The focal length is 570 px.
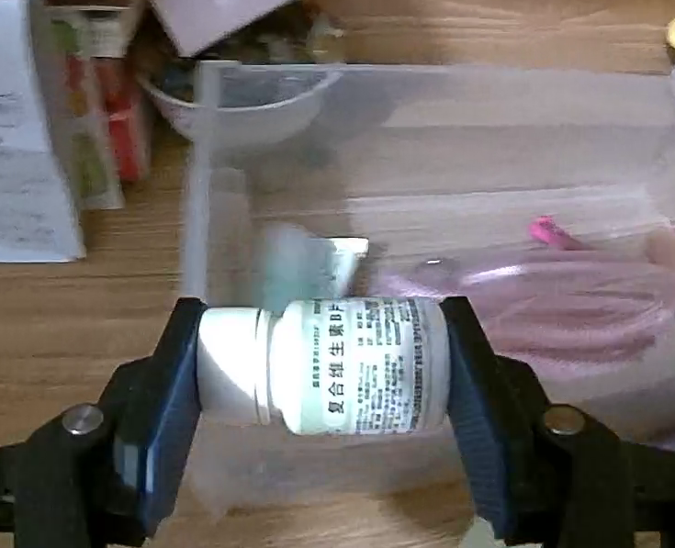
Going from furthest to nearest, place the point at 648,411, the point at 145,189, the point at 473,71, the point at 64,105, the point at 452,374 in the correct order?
1. the point at 145,189
2. the point at 473,71
3. the point at 64,105
4. the point at 648,411
5. the point at 452,374

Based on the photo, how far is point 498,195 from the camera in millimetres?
291

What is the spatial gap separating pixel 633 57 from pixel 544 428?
412 mm

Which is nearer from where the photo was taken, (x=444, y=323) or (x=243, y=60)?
(x=444, y=323)

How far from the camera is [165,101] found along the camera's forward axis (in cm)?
24.5

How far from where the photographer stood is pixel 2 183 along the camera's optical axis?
200 millimetres

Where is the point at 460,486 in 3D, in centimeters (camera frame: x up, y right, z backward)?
(-7.9, 4.4, -19.3)

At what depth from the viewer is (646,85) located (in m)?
0.25

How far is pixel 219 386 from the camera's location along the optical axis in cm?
10.7

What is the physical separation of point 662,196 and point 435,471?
0.719 ft

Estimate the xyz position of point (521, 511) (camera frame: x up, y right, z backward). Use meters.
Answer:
(-0.034, 0.025, -0.070)

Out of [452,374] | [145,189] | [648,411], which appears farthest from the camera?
[145,189]

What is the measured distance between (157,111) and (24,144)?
114 mm

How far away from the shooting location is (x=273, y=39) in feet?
0.83

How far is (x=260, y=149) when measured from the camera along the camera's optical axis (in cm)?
25.6

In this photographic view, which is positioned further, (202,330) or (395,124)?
(395,124)

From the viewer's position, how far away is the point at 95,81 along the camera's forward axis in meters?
0.21

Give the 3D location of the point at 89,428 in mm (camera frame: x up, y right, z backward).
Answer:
(-25, -37, -79)

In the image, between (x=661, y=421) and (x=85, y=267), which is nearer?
(x=661, y=421)

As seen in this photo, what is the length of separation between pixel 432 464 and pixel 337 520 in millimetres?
40

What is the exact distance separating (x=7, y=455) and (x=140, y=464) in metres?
0.03

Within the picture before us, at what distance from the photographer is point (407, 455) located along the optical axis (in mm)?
158

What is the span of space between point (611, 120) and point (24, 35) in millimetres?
273
